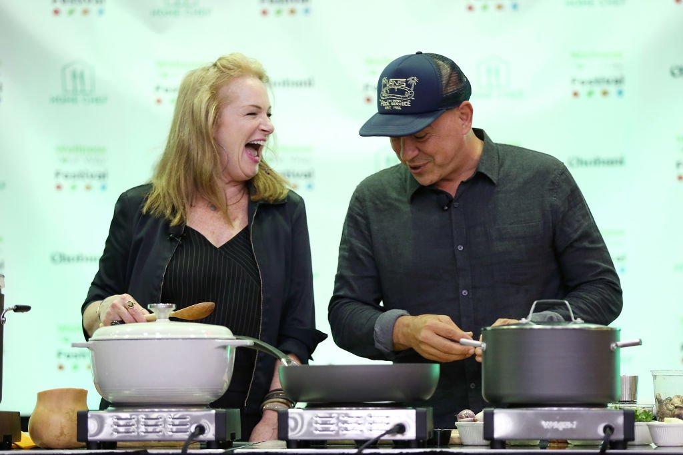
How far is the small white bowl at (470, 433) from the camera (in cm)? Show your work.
Edge pixels: (455, 422), (488, 443)
Physical size ≈ 8.0 cm
Apparent size = √((488 - 455)² + (443 - 422)²) = 39 px
Focal length ≈ 2150 px
Distance from the camera = focal length × physical size / apparent size = 2150 × 8.0 / 39 = 441.0 cm
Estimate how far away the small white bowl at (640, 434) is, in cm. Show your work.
Edge pixels: (640, 421), (640, 445)
Physical size ≈ 4.8 cm
Apparent size = 445 - 421 = 24 px
Distance from the camera = focal length × physical size / apparent size = 2150 × 4.8 / 24 = 430.0 cm
